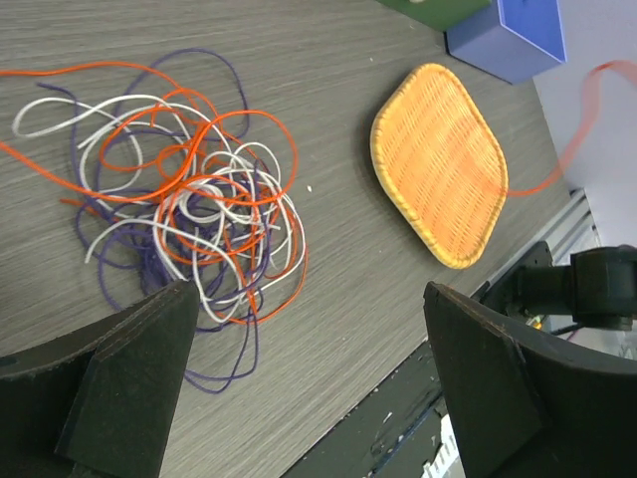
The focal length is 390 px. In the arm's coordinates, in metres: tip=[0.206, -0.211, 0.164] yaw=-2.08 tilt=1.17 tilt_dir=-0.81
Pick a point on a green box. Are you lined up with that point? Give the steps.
Green box: at (439, 14)
Where the gripper would land, going straight down: (188, 303)
Error right in the picture: about 0.261 m
Error up in the picture: about 0.341 m
Picture right, in the arm's axes = (cos(yaw), sin(yaw)) = (cos(-2.08), sin(-2.08)) = (-0.487, -0.873)
Picture up, in the arm's axes = (-sin(yaw), cos(yaw)) = (0.873, -0.487)
Move = error right * picture right + error up * picture up = 0.261 * (-0.487, -0.873) + 0.341 * (0.873, -0.487) = (0.171, -0.394) m
New position = tip + move = (0.206, -0.211) + (0.171, -0.394) = (0.377, -0.605) m
Distance to move = sqrt(0.171^2 + (-0.394)^2) = 0.430 m
Lined up (within 0.02 m)? 0.430 >= 0.02, so no
